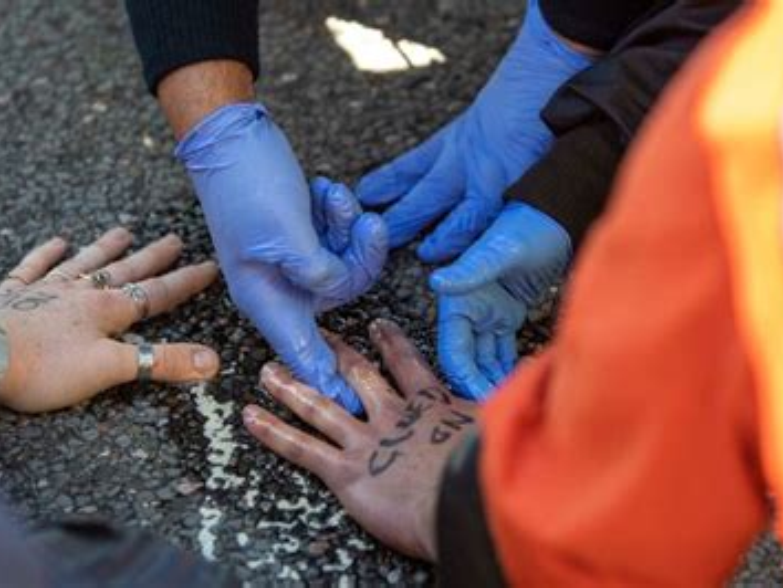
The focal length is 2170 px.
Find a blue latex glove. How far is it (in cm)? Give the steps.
Position in the image: (282, 237)
Edge pixels: (220, 109), (359, 410)
Size in pixels = √((359 - 220)² + (410 - 109)²) = 332 px
Physical size ≈ 19.9 cm
Depth = focal length · physical size / size in pixels = 2170 · 19.9 / 332 = 130.1 cm
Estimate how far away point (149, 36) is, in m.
1.324
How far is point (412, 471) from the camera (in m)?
1.205
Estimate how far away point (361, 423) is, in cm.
126.3
